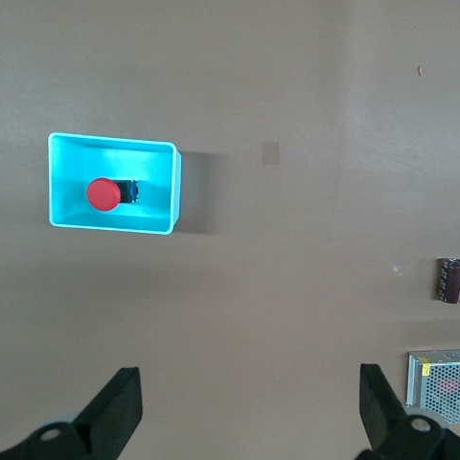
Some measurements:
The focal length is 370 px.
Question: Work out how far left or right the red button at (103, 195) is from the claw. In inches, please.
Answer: 7.4 in to the left.

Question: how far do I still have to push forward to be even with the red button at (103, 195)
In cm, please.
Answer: 26.9 cm.

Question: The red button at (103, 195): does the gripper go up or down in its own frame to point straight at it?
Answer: Up.

